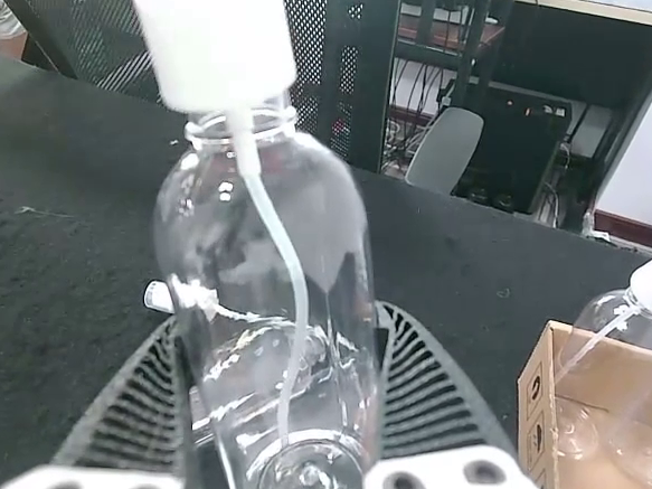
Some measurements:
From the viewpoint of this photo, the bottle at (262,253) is 11.9 cm away.
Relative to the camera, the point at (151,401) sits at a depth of 12.3 cm.
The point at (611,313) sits 25.9 cm from the camera.
